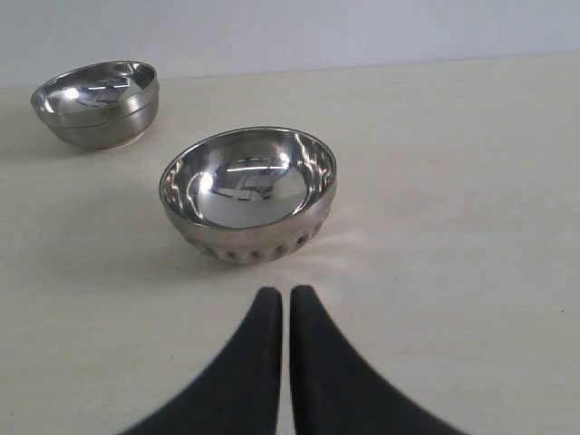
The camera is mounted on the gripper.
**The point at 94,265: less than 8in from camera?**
No

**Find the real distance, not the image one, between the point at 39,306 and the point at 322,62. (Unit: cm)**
47.6

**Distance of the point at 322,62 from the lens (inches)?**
25.5

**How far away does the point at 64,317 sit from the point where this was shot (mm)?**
334

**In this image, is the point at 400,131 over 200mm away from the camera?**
Yes

